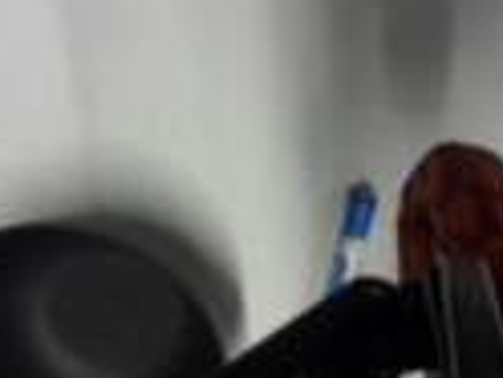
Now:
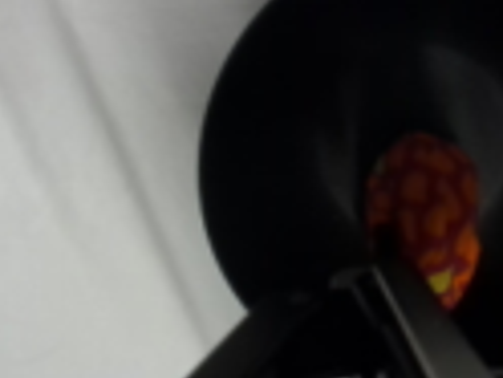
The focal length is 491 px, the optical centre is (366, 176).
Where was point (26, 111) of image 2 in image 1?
out of view
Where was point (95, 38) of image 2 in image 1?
out of view
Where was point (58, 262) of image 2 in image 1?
out of view
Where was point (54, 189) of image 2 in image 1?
out of view
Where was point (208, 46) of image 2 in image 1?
out of view
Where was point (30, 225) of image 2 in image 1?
out of view
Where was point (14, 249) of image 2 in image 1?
out of view
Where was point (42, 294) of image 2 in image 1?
out of view
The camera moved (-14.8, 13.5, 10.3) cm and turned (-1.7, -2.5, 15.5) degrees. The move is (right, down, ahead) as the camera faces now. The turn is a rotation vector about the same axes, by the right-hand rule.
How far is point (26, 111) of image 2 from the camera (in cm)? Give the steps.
Match in image 1: out of view, so can't triangulate
Depth by eye ≈ 21.8 cm
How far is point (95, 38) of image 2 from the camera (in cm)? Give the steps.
Match in image 1: out of view, so can't triangulate
Depth by eye ≈ 21.2 cm
